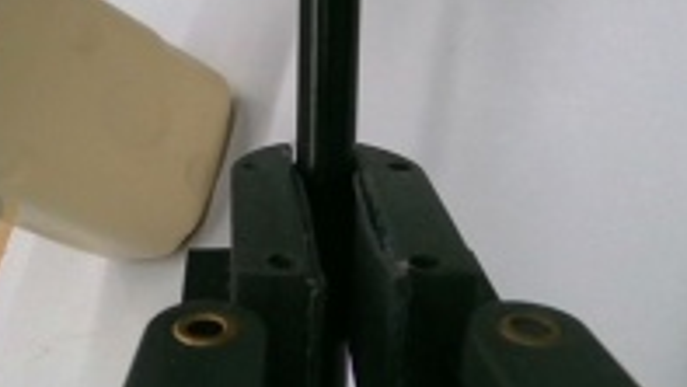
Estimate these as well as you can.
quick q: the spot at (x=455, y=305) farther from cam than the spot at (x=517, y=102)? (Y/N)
N
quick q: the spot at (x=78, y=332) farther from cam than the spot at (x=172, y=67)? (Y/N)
Y
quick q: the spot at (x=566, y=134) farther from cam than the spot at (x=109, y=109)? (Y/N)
N
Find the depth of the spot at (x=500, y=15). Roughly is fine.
23 centimeters
